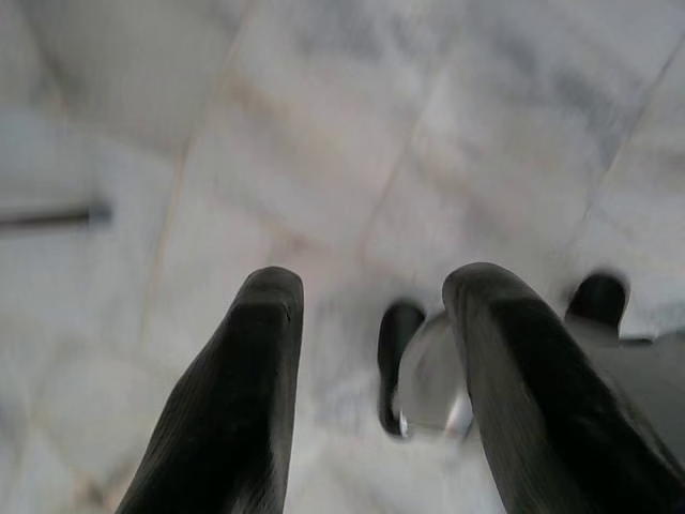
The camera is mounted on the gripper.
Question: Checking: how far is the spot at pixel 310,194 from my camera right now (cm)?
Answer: 61.5 cm

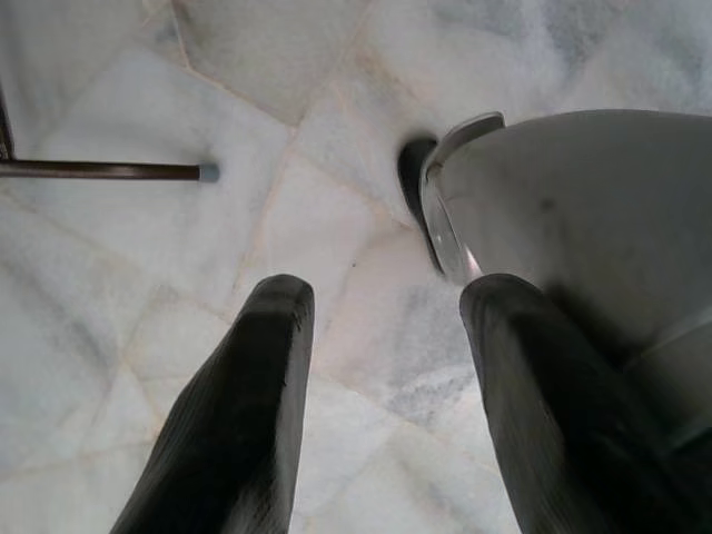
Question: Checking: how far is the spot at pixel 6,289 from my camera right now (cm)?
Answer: 67.9 cm

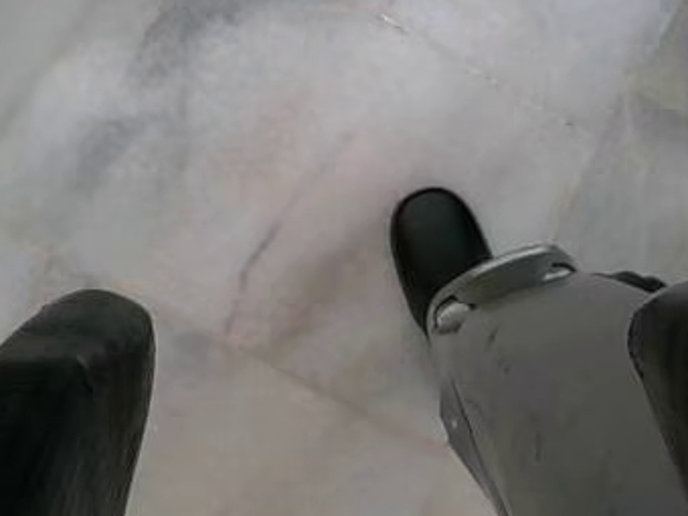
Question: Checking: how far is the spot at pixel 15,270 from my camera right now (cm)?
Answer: 65.5 cm

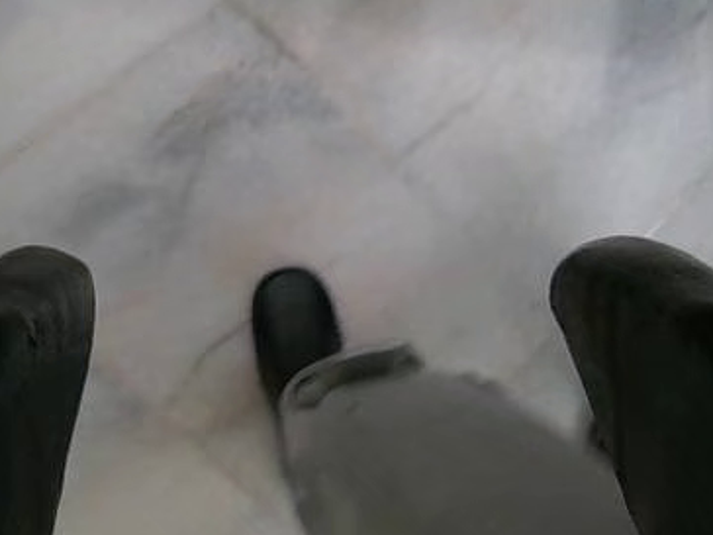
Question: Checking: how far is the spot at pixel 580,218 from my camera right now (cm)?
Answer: 67.5 cm

